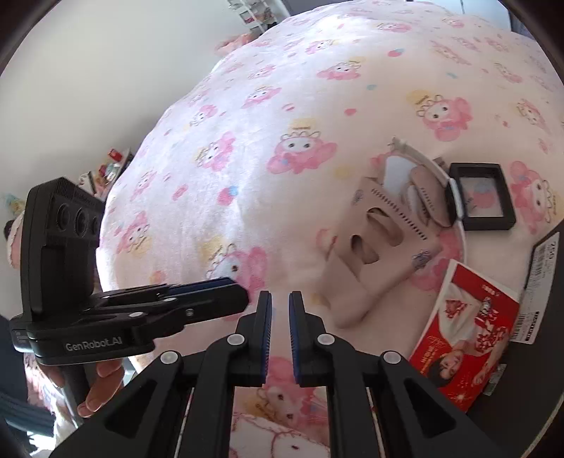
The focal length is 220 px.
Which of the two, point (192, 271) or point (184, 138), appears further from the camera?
point (184, 138)

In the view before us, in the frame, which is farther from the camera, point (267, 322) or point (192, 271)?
point (192, 271)

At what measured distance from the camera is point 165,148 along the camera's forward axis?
1.450 feet

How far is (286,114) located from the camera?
0.992 ft

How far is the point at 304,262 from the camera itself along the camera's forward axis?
0.693ft

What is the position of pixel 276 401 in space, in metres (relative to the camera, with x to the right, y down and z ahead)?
(-0.003, 0.156, 0.168)

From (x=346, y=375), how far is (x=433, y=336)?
0.13 m

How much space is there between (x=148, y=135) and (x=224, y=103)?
0.41 meters

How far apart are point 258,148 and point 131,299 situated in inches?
9.91

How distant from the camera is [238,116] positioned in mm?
360

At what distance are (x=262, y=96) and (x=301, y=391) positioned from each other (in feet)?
1.56

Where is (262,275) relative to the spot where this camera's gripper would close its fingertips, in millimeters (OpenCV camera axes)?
(-18, 0, 95)

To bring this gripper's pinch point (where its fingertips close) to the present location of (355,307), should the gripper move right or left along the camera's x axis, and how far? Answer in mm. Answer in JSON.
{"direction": "right", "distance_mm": 65}

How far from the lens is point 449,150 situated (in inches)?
6.86

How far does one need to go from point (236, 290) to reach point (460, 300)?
0.17 metres

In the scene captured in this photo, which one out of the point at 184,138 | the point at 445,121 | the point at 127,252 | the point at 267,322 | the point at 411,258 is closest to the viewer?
the point at 267,322

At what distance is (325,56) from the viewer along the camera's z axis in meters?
0.34

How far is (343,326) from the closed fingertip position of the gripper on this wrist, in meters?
0.08

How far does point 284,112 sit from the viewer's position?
12.04 inches

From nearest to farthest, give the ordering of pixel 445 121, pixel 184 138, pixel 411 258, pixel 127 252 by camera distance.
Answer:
1. pixel 411 258
2. pixel 445 121
3. pixel 127 252
4. pixel 184 138

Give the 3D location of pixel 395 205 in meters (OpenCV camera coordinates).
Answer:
(0.103, -0.031, 0.171)

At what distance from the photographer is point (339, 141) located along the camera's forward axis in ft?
0.79

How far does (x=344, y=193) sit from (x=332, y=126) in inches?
4.26

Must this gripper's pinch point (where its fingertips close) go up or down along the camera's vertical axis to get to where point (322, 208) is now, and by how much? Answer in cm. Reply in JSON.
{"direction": "up", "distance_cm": 7.0}

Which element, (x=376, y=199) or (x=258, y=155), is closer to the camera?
(x=376, y=199)

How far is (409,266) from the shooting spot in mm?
160

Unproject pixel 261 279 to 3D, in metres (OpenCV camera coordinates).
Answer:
(-0.019, 0.040, 0.223)
